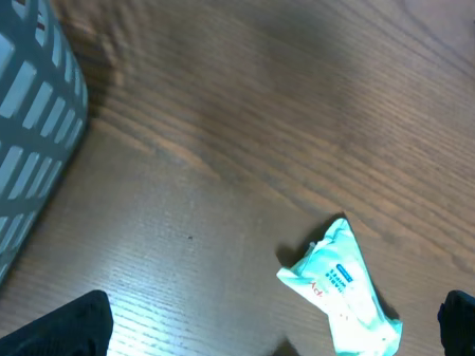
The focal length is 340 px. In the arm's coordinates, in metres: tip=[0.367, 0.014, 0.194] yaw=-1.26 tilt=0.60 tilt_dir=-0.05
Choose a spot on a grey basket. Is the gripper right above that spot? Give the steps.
Grey basket: at (7, 79)
Spot straight below the gripper: (213, 251)
Error right in the image ≈ -0.091 m
Error up in the image ≈ 0.077 m
Image right, in the arm's axes = (cos(yaw), sin(yaw)) = (cos(-1.26), sin(-1.26)) = (0.306, -0.952)
Image up, in the arm's axes = (-sin(yaw), cos(yaw)) = (0.952, 0.306)
Move = error right × image right + error up × image up = -0.091 × (0.306, -0.952) + 0.077 × (0.952, 0.306) = (0.045, 0.110) m
Target = tip + move = (0.367, 0.014) + (0.045, 0.110) = (0.412, 0.124) m
Length of the move = √(0.045² + 0.110²) = 0.119 m
Lined up (within 0.02 m)? 0.119 ≥ 0.02, so no
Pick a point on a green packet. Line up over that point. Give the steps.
Green packet: at (329, 279)
Spot straight below the gripper: (213, 251)
Error right in the image ≈ 0.089 m
Error up in the image ≈ -0.019 m
Image right, in the arm's axes = (cos(yaw), sin(yaw)) = (cos(-1.26), sin(-1.26)) = (0.306, -0.952)
Image up, in the arm's axes = (-sin(yaw), cos(yaw)) = (0.952, 0.306)
Move = error right × image right + error up × image up = 0.089 × (0.306, -0.952) + (-0.019) × (0.952, 0.306) = (0.009, -0.091) m
Target = tip + move = (0.367, 0.014) + (0.009, -0.091) = (0.376, -0.077) m
Length of the move = √(0.009² + (-0.091)²) = 0.091 m
Lined up before moving (within 0.02 m)? 0.091 ≥ 0.02, so no
